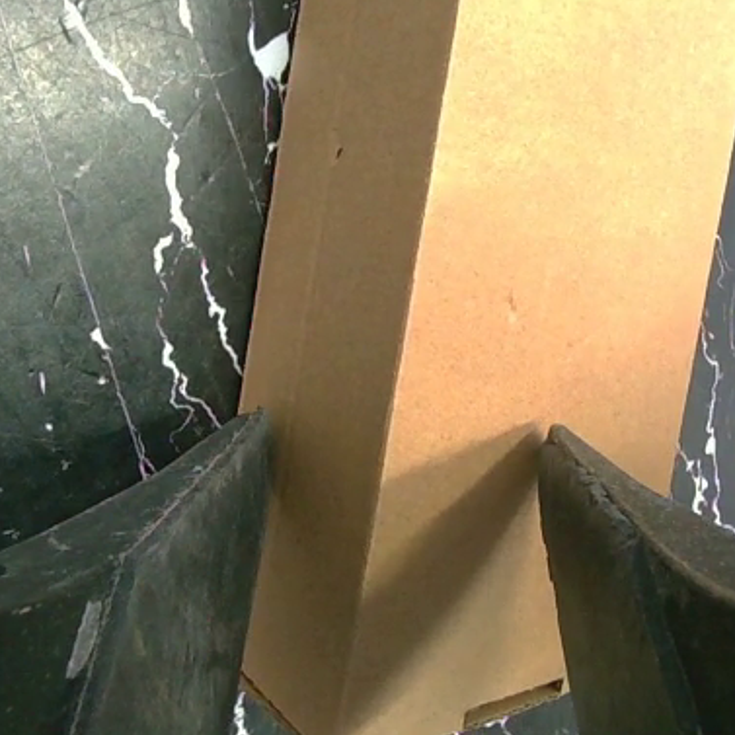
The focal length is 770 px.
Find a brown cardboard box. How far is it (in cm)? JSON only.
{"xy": [517, 69], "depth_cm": 13.2}
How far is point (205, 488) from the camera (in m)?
0.106
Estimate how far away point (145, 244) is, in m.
0.145
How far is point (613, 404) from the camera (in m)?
0.164
